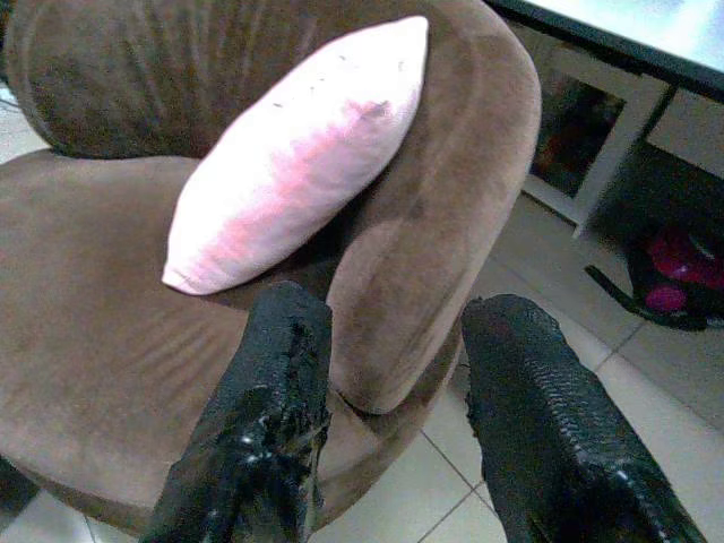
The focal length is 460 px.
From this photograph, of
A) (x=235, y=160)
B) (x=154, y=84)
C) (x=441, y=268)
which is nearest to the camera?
(x=441, y=268)

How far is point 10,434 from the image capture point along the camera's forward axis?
452mm

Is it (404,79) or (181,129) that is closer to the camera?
(404,79)

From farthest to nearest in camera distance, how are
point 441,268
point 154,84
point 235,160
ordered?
point 154,84, point 235,160, point 441,268

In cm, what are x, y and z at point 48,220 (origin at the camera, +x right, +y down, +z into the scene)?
(-44.2, -6.4, 64.0)

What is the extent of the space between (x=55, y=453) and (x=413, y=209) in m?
0.42

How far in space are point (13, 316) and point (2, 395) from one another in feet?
0.32

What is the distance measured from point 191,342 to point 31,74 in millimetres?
533

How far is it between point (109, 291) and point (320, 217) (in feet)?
0.97

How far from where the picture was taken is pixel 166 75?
0.77 metres

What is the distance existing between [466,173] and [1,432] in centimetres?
52.1

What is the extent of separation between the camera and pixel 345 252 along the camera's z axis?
0.48 metres

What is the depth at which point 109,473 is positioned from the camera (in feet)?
1.46

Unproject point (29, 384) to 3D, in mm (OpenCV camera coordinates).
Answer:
(-349, 124, 477)

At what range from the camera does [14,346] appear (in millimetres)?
500

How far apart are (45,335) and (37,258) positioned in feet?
0.43

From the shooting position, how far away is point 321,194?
1.444 ft

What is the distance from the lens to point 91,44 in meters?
0.72

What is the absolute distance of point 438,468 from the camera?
86.1 centimetres

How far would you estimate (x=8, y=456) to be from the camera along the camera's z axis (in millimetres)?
448

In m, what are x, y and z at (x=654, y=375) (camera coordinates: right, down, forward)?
(0.699, 0.261, 1.090)

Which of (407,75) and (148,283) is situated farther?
(148,283)

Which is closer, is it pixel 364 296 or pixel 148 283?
pixel 364 296
